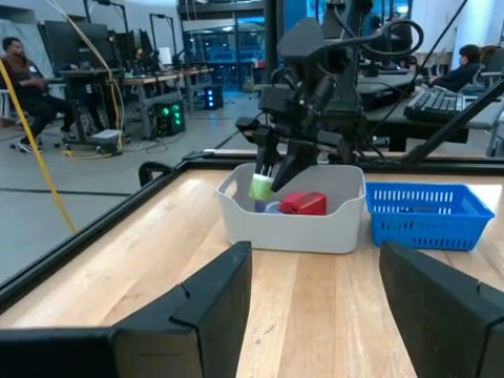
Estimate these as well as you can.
The depth of the blue tray at x=428, y=215 is 42.1 centimeters.
Side to side, the width of the blue tray at x=428, y=215 is about 14.3 centimeters.
